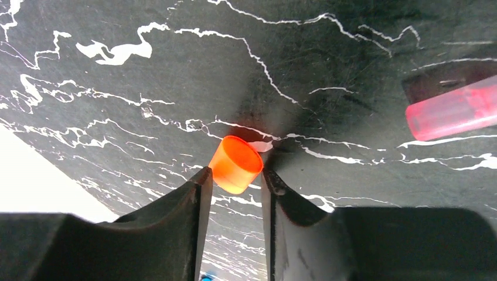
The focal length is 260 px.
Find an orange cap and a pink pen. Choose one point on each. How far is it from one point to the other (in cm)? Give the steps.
Orange cap: at (235, 164), depth ≈ 12.9 cm
Pink pen: at (459, 111), depth ≈ 7.1 cm
Gap in the image plane ≈ 6.9 cm
Depth gap = 12.9 − 7.1 = 5.8 cm
Distance = √(gap in the image plane² + depth gap²) = √(6.9² + 5.8²) = 9.0 cm
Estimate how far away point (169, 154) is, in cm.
18.7
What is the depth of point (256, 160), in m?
0.14
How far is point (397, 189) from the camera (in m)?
0.12
